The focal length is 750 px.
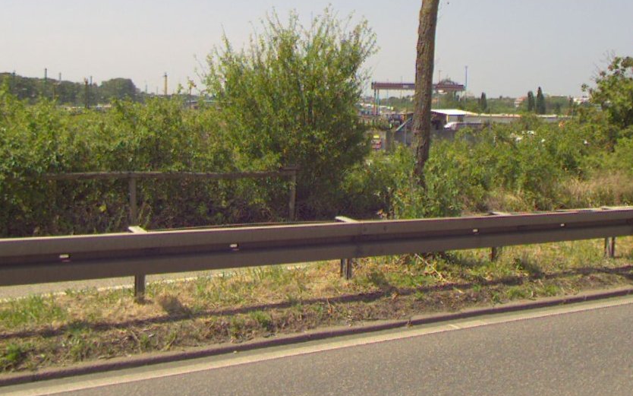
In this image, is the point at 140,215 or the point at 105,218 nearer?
the point at 105,218

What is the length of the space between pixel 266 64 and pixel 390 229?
180 inches

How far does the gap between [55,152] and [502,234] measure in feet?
16.1

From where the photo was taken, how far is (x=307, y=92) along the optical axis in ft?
34.4

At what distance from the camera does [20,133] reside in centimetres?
805

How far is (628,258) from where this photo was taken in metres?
9.00

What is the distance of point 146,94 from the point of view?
30.8 ft

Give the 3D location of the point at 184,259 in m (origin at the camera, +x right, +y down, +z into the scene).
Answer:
(-0.99, 0.44, 5.55)

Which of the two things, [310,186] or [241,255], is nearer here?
[241,255]

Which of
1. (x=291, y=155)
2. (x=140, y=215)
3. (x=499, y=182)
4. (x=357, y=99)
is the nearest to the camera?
(x=140, y=215)

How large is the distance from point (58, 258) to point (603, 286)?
545cm

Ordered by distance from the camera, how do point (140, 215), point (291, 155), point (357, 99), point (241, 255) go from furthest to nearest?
1. point (357, 99)
2. point (291, 155)
3. point (140, 215)
4. point (241, 255)

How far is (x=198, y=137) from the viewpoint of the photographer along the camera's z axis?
1159cm

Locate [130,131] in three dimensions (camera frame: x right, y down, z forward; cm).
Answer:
(-231, -79, 908)

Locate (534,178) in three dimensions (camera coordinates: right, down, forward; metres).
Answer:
(4.15, -0.38, 14.70)

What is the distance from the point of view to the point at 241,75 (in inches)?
416

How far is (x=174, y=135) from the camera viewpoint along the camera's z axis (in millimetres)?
9638

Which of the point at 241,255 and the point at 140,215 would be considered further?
the point at 140,215

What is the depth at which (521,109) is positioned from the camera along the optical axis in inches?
666

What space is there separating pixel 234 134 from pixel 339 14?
223 centimetres

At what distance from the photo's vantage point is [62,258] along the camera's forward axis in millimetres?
5002

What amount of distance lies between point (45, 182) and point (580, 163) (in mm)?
11933

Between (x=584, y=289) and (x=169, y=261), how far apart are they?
14.4 feet
